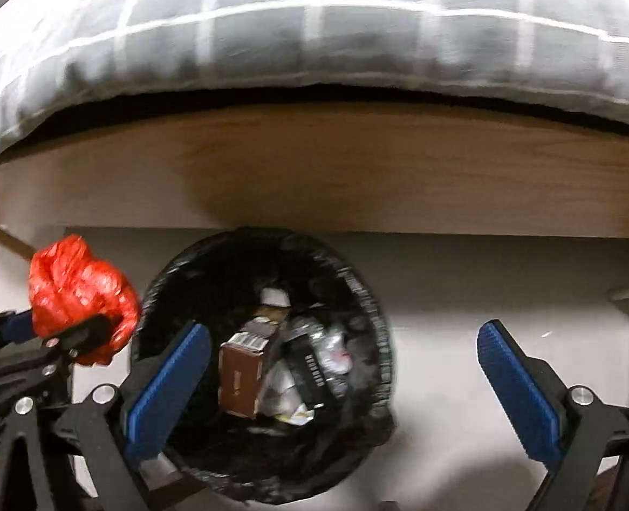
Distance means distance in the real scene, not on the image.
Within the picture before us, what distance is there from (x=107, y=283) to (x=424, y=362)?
0.481 m

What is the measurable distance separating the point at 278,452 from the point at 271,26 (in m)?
0.404

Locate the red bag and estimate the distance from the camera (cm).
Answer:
[80,291], 17.3 cm

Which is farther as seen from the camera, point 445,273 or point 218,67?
point 445,273

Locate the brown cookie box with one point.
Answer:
(245,370)

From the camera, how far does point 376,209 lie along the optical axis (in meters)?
0.277

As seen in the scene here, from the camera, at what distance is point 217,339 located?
1.515ft

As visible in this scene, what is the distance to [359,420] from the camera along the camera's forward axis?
0.292 m

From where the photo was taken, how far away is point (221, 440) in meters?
0.349

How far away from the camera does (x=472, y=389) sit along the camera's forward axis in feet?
1.589

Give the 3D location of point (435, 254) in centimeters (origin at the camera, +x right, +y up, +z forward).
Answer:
(21.4, 0.0, 56.4)

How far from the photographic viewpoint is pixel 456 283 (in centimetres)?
54.2

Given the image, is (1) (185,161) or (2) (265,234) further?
(2) (265,234)

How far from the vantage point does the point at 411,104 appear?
0.169m

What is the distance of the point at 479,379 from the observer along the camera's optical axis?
487 mm

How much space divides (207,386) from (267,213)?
26.9 cm

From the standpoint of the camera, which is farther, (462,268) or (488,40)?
(462,268)

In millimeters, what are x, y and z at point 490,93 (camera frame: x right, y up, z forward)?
(82, 76, 127)

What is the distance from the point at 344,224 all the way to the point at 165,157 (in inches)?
6.76
